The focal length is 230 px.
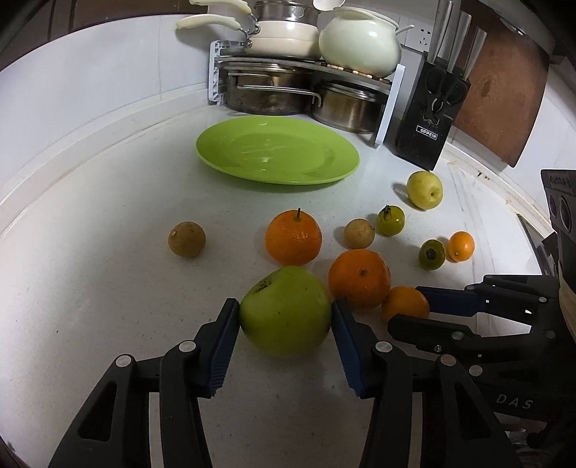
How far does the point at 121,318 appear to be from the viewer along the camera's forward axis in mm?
118

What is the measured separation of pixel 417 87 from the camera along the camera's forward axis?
28.2 cm

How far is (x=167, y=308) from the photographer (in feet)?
0.432

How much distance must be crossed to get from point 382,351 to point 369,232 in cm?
12.1

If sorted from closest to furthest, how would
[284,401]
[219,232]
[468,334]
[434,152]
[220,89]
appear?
[468,334], [284,401], [219,232], [434,152], [220,89]

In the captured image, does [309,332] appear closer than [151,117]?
Yes

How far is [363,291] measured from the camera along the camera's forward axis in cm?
12.8

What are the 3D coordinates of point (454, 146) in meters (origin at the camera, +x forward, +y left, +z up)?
(0.433, -0.424, 0.228)

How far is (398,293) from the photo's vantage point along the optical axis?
0.439 feet

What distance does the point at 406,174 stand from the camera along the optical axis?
0.327 metres

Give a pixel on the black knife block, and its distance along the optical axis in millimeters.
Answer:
[430, 117], 306 millimeters

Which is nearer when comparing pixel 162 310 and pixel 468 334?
pixel 468 334

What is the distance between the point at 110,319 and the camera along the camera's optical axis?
11.5 cm

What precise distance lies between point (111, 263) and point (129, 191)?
0.104 meters

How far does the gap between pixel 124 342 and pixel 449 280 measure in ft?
0.917

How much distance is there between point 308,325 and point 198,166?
236 millimetres

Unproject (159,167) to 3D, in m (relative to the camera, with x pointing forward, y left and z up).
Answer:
(0.249, 0.165, 0.087)

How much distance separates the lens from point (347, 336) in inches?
3.22
